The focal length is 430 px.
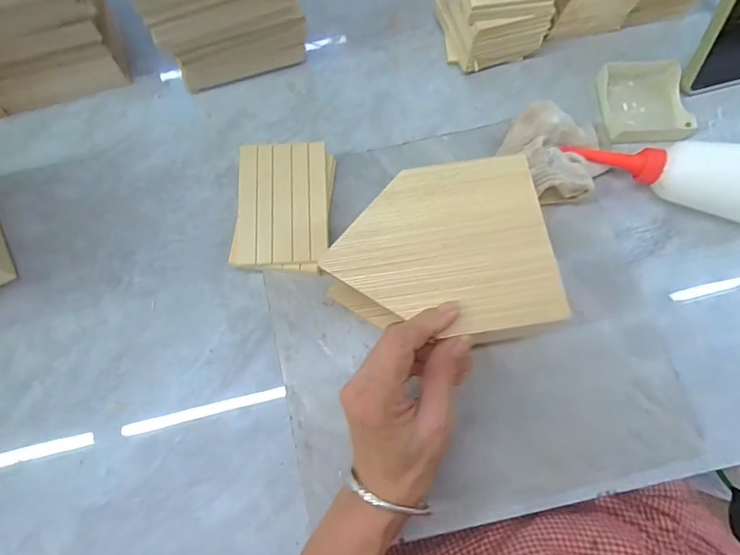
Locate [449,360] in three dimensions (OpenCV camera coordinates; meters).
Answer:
(0.048, 0.051, 0.266)

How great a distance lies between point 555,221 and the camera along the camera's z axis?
0.382m

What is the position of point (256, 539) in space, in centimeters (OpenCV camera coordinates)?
(-8.4, 19.2, 31.5)

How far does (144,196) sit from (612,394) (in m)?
0.426

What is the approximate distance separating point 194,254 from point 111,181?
4.33 inches

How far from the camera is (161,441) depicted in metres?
0.335

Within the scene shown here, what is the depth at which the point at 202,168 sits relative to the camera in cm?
39.9

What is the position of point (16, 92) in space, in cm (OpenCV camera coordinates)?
(-33.9, -17.7, 40.3)

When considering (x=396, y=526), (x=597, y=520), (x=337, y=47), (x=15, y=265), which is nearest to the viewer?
(x=396, y=526)

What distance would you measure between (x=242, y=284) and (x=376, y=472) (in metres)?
0.194

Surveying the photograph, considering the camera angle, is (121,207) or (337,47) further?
(337,47)

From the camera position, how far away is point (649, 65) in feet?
1.372

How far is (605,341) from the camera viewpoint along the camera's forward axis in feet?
1.154

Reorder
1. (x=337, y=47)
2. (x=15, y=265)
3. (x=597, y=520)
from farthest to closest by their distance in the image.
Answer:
1. (x=337, y=47)
2. (x=15, y=265)
3. (x=597, y=520)

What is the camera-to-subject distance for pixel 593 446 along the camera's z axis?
329mm

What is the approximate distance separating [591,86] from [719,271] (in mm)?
204

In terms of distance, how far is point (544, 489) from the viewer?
1.062ft

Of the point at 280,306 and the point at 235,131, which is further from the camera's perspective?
the point at 235,131

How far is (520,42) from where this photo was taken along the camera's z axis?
15.81 inches

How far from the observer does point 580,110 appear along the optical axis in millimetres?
419

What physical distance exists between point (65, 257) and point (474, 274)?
1.142 ft

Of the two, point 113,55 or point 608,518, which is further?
point 113,55

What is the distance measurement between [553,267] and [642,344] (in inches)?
5.39
